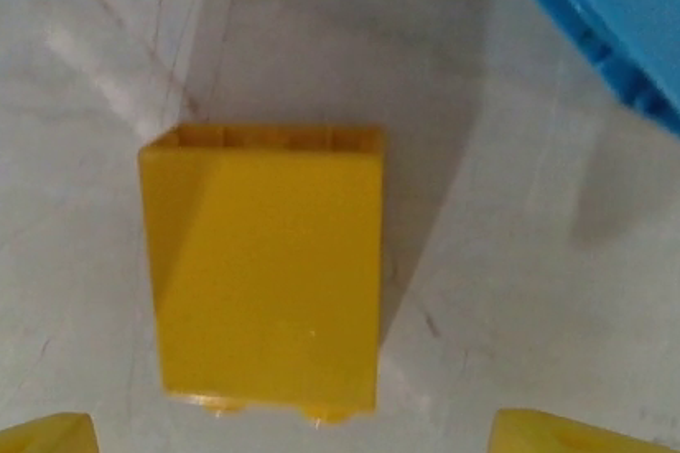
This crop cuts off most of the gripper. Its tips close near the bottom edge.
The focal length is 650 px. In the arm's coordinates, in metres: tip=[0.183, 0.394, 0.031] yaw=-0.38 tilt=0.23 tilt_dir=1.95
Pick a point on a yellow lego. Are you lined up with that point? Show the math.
Yellow lego: pixel (264, 266)
Going straight down, the gripper lands at: (293, 432)
Error right in the image ≈ -0.004 m
Error up in the image ≈ 0.028 m
Image right, in the arm's axes = (cos(yaw), sin(yaw)) = (cos(-0.38), sin(-0.38)) = (0.929, -0.371)
Image up, in the arm's axes = (-sin(yaw), cos(yaw)) = (0.371, 0.929)
Move = error right · image right + error up · image up = -0.004 · (0.929, -0.371) + 0.028 · (0.371, 0.929) = (0.007, 0.027) m
Goal = tip + move = (0.183, 0.394) + (0.007, 0.027) = (0.190, 0.421) m
Distance to move = √(0.007² + 0.027²) = 0.028 m
Lined up (within 0.02 m)? 0.028 ≥ 0.02, so no
